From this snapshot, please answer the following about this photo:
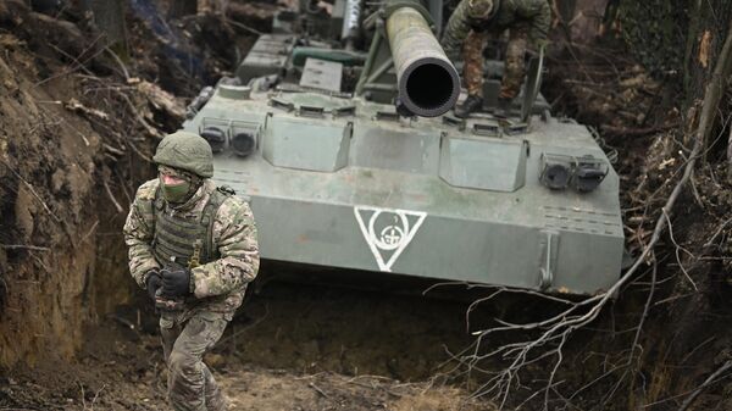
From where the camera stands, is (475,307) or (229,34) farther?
(229,34)

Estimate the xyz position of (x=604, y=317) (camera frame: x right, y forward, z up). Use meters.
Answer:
(1.53, 7.31, -0.72)

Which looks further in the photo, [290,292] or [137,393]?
[290,292]

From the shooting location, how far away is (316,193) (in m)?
6.56

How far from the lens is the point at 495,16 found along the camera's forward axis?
297 inches

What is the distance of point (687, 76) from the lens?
777 cm

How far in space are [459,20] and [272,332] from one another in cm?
243

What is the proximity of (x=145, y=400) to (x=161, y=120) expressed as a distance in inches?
108

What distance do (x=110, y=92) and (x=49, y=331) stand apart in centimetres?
221

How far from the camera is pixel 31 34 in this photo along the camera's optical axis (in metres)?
7.66

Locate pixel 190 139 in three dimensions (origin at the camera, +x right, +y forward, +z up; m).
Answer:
(-0.75, 4.85, 0.28)

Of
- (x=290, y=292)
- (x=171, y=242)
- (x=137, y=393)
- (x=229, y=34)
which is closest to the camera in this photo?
(x=171, y=242)

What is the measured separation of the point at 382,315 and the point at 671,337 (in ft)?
6.78

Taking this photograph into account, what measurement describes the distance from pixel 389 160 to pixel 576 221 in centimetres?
116

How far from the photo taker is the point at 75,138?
7.22 meters

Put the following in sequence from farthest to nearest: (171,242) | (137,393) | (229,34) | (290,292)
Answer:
(229,34), (290,292), (137,393), (171,242)

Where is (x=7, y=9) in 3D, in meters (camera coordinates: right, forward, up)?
(-2.36, 7.51, 1.30)

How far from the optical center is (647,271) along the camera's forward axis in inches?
268

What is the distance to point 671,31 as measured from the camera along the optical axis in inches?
344

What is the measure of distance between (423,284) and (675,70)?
290cm

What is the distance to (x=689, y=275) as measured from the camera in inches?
256

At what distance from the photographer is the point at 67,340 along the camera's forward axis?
6.59 m
